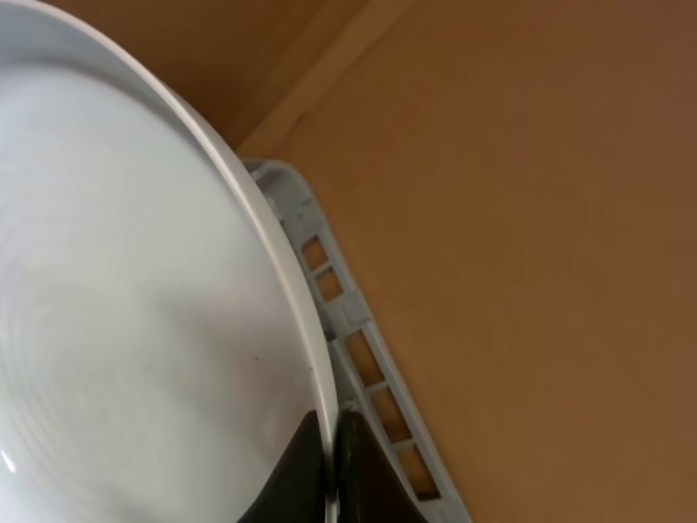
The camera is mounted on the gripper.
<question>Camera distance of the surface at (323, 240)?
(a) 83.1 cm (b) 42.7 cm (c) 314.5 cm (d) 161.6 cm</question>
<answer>b</answer>
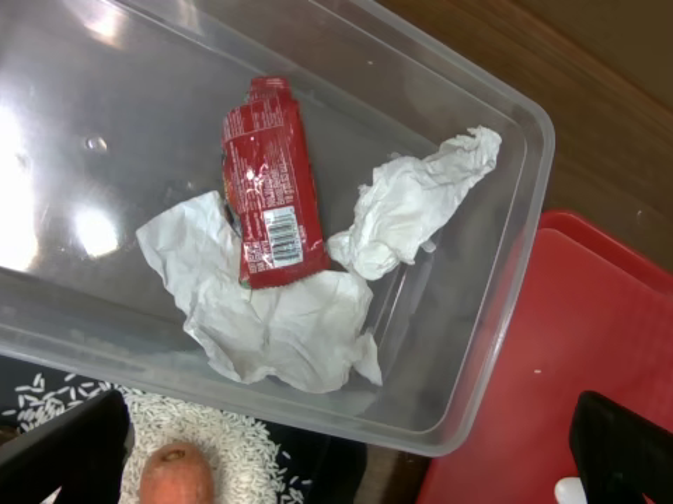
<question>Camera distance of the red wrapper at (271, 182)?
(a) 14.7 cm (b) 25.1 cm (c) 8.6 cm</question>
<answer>b</answer>
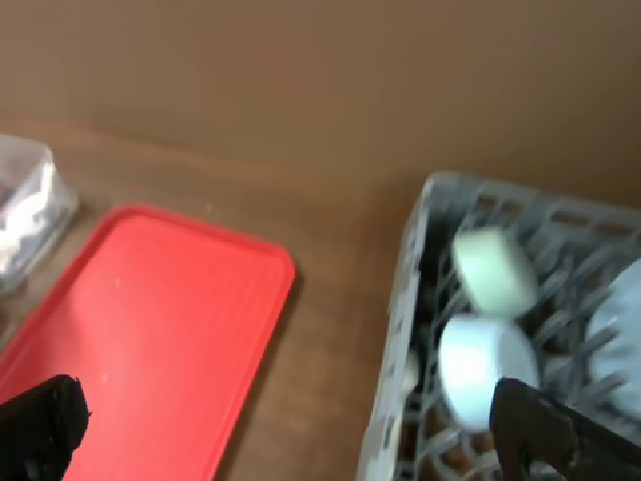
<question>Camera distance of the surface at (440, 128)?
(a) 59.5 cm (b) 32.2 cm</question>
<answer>a</answer>
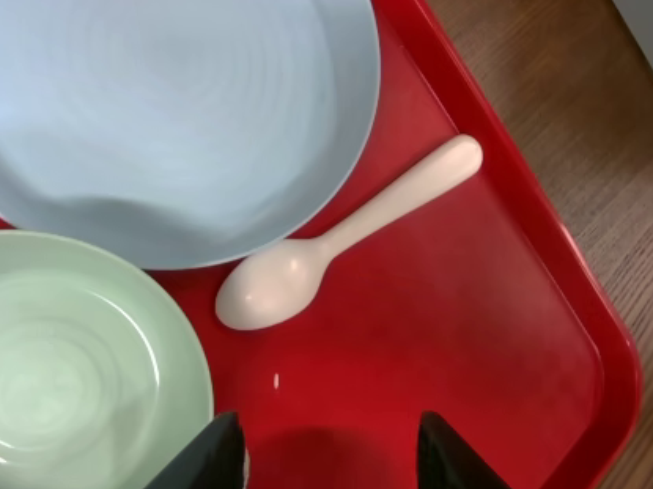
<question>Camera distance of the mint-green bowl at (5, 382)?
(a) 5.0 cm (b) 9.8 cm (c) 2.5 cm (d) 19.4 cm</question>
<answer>d</answer>
